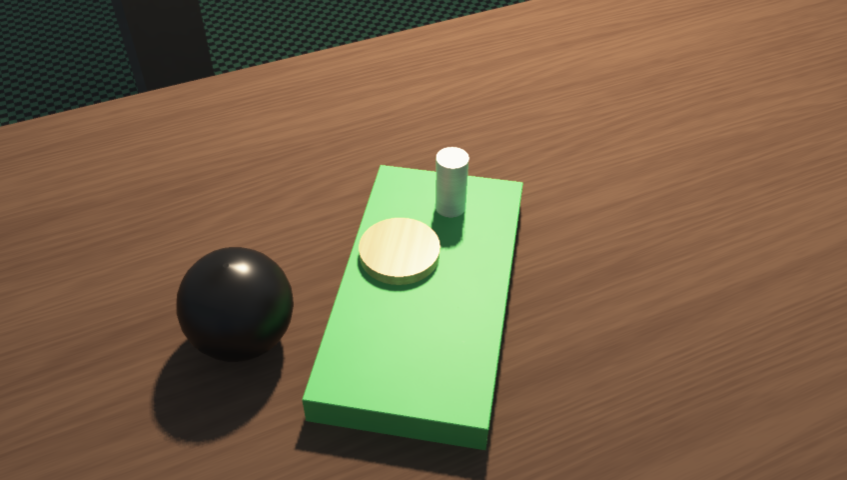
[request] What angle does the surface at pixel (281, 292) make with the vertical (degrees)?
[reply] 27 degrees
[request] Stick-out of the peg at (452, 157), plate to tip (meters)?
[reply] 0.043 m
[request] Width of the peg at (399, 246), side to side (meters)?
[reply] 0.051 m
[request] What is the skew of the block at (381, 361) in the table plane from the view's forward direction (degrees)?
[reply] 10 degrees
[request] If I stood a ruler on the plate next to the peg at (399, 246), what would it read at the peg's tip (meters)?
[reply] 0.008 m
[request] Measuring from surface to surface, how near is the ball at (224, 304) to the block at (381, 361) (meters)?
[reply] 0.021 m
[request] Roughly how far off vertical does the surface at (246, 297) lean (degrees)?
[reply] 52 degrees
